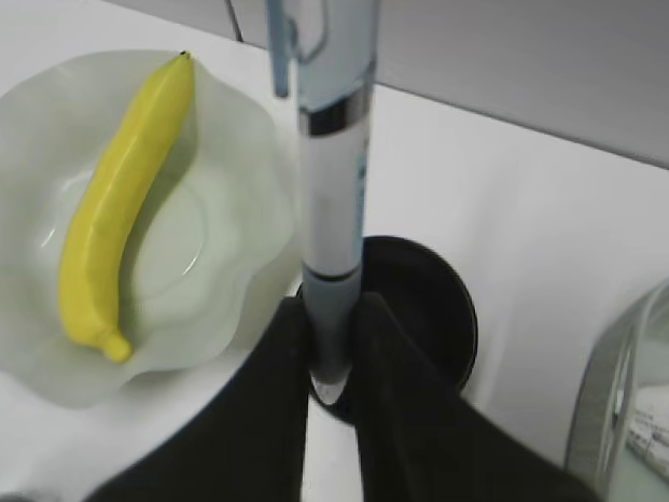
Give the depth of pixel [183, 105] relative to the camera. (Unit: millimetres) Looks like 338 millimeters.
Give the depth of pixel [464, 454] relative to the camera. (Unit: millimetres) Looks like 66 millimeters.
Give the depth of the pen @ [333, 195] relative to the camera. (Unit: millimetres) Looks like 86 millimeters.
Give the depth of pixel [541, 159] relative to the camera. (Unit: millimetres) Looks like 359 millimeters.
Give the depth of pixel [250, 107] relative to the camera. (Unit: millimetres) Looks like 331 millimeters.
